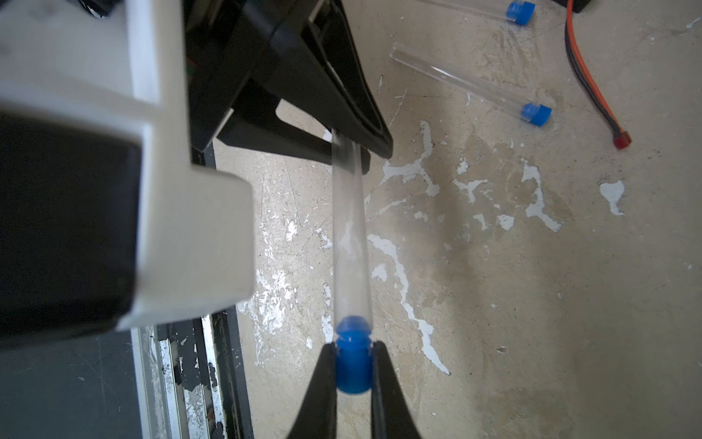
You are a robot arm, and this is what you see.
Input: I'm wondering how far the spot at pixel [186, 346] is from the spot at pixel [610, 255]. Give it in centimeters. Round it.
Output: 42
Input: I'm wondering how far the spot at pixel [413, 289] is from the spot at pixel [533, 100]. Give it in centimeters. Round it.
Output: 21
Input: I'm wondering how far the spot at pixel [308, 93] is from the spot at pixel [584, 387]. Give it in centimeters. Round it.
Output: 32
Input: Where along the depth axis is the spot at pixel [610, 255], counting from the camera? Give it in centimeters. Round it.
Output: 22
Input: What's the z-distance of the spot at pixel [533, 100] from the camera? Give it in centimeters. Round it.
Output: 24
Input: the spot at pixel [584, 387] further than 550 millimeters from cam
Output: No.
